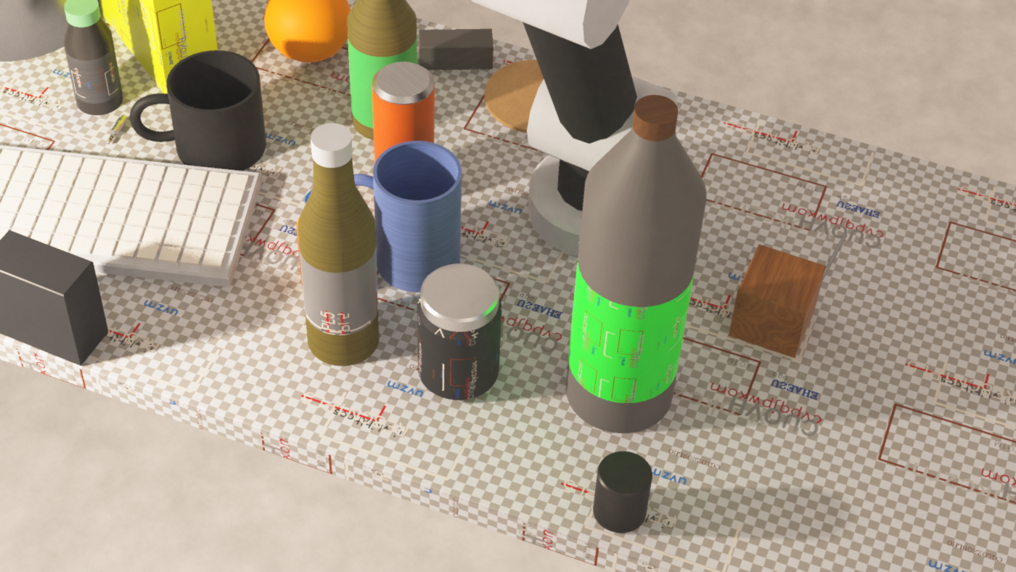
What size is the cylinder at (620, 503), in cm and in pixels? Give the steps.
True size: about 6.3 cm
Edges: (617, 532), (627, 452)
Size in pixels = sqrt((627 - 617)^2 + (532 - 452)^2) = 81 px
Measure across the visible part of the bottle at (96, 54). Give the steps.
True size: about 4.3 cm
Edges: (67, 60), (114, 52)
Size in pixels = sqrt((114 - 67)^2 + (60 - 52)^2) = 48 px
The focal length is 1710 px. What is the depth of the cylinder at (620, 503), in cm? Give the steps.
Distance = focal length * true size / size in pixels = 1710 * 6.3 / 81 = 133.0 cm
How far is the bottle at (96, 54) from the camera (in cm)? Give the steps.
Distance = focal length * true size / size in pixels = 1710 * 4.3 / 48 = 153.2 cm
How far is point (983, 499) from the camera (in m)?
1.342
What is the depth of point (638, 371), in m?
1.314
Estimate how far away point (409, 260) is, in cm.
143.7
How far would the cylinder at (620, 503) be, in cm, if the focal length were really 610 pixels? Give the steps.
Distance = focal length * true size / size in pixels = 610 * 6.3 / 81 = 47.4 cm
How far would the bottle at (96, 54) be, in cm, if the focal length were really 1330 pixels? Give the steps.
Distance = focal length * true size / size in pixels = 1330 * 4.3 / 48 = 119.1 cm
